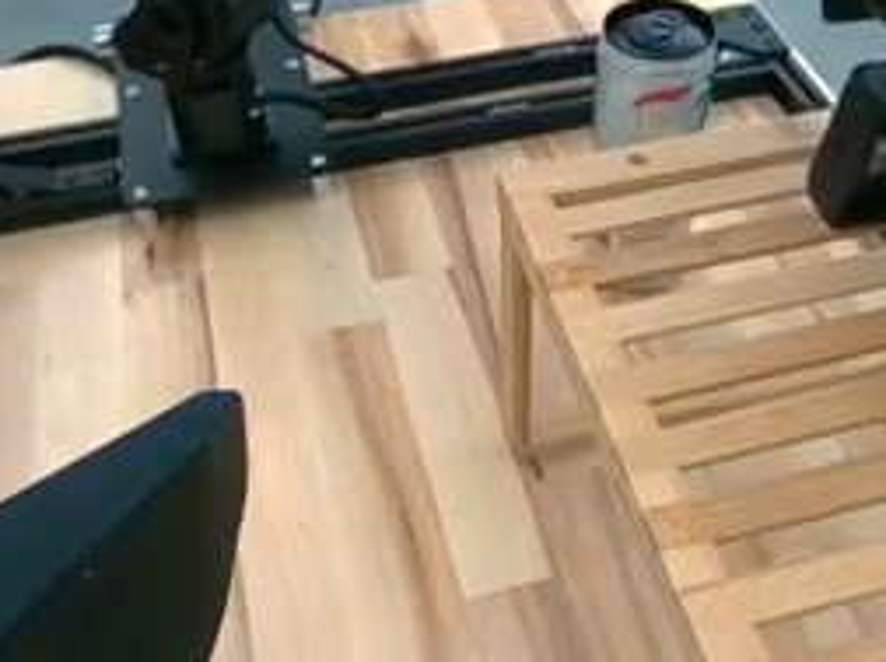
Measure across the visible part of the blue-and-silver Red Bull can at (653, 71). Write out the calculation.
Physical size ≈ 5.5 cm
Edges: (597, 71), (712, 71)
Size in the image = 712 - 597 = 115 px
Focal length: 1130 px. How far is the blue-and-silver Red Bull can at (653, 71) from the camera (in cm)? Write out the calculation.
Depth = focal length × physical size / size in the image = 1130 × 5.5 / 115 = 54.0 cm
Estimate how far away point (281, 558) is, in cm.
51.1
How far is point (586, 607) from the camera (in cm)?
49.1
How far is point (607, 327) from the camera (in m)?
0.386
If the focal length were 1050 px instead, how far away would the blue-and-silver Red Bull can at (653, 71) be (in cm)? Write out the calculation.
Depth = focal length × physical size / size in the image = 1050 × 5.5 / 115 = 50.2 cm
